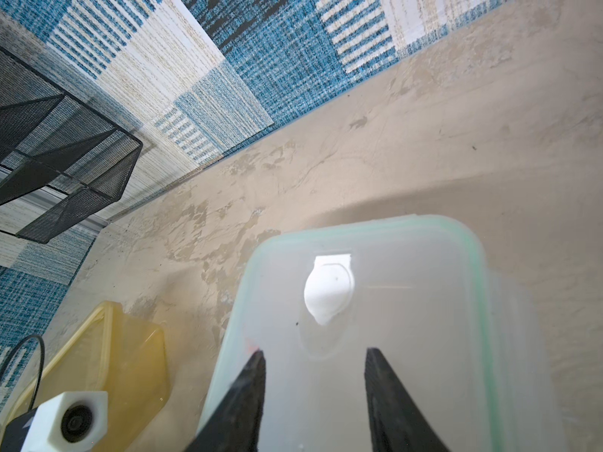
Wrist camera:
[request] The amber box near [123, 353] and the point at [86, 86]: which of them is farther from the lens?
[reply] The point at [86, 86].
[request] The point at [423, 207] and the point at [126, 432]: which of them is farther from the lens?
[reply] The point at [126, 432].
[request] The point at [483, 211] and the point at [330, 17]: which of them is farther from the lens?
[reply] The point at [330, 17].
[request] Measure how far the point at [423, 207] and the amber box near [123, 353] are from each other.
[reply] 30.4 centimeters.
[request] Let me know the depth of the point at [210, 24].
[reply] 33.9 centimeters.
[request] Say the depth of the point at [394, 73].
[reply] 29.8 centimeters.
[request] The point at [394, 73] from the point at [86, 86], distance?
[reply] 48.4 centimeters.
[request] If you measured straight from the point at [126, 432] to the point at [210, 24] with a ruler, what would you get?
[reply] 44.3 centimeters.
